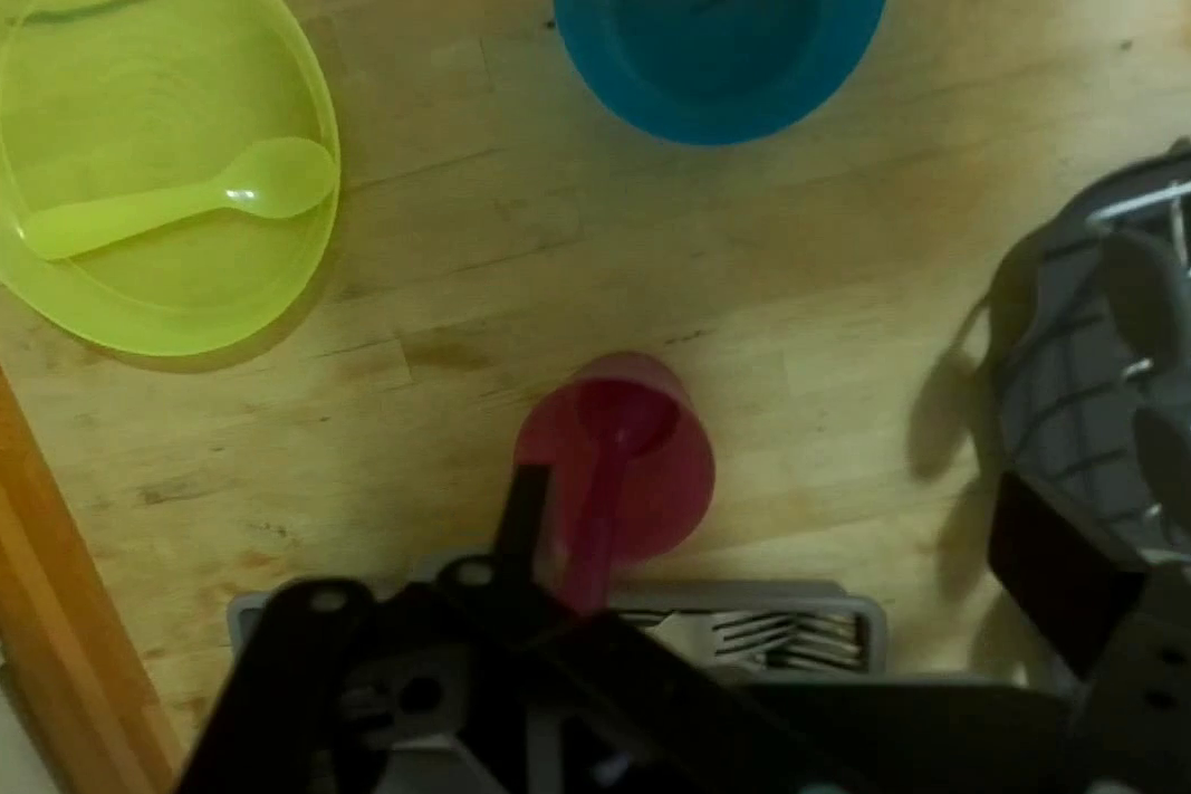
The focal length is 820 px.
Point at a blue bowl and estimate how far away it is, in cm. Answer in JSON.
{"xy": [720, 68], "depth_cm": 33.9}
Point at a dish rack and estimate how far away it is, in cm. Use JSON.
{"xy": [1179, 480], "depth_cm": 25.7}
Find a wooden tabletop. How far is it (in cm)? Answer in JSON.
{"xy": [845, 267], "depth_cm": 36.1}
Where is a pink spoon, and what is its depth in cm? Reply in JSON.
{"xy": [603, 490], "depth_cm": 32.1}
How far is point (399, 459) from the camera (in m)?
0.407
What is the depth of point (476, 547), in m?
0.417
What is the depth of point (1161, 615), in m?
0.100
